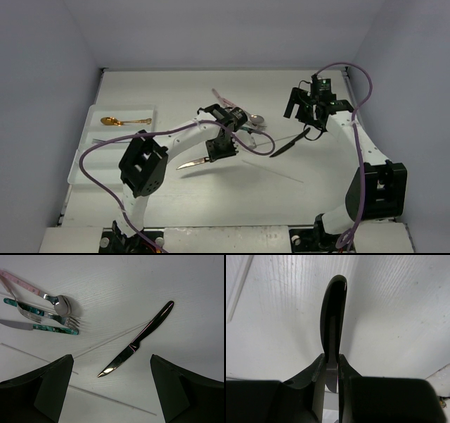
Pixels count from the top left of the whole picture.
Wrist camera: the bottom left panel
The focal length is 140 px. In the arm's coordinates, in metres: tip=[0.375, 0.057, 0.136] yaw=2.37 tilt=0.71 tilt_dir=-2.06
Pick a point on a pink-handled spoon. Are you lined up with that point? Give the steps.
Pink-handled spoon: at (45, 295)
Where the gripper would land if it went straight down: (127, 336)
Gap right in the image ≈ -0.179 m
Gap up in the image ≈ 0.088 m
Image right, in the arm's axes = (cos(yaw), sin(yaw)) = (cos(2.37), sin(2.37)) = (-0.717, 0.697)
Image up, in the arm's axes = (-sin(yaw), cos(yaw)) = (-0.697, -0.717)
Move = gap right × image right + gap up × image up = -0.179 × (-0.717, 0.697) + 0.088 × (-0.697, -0.717) = (0.067, -0.188) m
New position = tip + move = (0.375, 0.057) + (0.067, -0.188) = (0.442, -0.131) m
Length of the move = √(0.067² + (-0.188)²) = 0.200 m
Lined up (within 0.02 m)? 0.200 ≥ 0.02, so no
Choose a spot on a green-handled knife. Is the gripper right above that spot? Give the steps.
Green-handled knife: at (45, 327)
Where the gripper would land if it went straight down: (127, 336)
Gap right in the image ≈ -0.186 m
Gap up in the image ≈ 0.019 m
Image right, in the arm's axes = (cos(yaw), sin(yaw)) = (cos(2.37), sin(2.37)) = (-0.717, 0.697)
Image up, in the arm's axes = (-sin(yaw), cos(yaw)) = (-0.697, -0.717)
Move = gap right × image right + gap up × image up = -0.186 × (-0.717, 0.697) + 0.019 × (-0.697, -0.717) = (0.120, -0.143) m
New position = tip + move = (0.375, 0.057) + (0.120, -0.143) = (0.495, -0.086) m
Length of the move = √(0.120² + (-0.143)²) = 0.187 m
Lined up (within 0.02 m)? 0.187 ≥ 0.02, so no
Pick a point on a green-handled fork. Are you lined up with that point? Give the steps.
Green-handled fork: at (39, 313)
Where the gripper would land if it went straight down: (127, 336)
Gap right in the image ≈ -0.197 m
Gap up in the image ≈ 0.049 m
Image right, in the arm's axes = (cos(yaw), sin(yaw)) = (cos(2.37), sin(2.37)) = (-0.717, 0.697)
Image up, in the arm's axes = (-sin(yaw), cos(yaw)) = (-0.697, -0.717)
Move = gap right × image right + gap up × image up = -0.197 × (-0.717, 0.697) + 0.049 × (-0.697, -0.717) = (0.107, -0.172) m
New position = tip + move = (0.375, 0.057) + (0.107, -0.172) = (0.482, -0.115) m
Length of the move = √(0.107² + (-0.172)²) = 0.203 m
Lined up (within 0.02 m)? 0.203 ≥ 0.02, so no
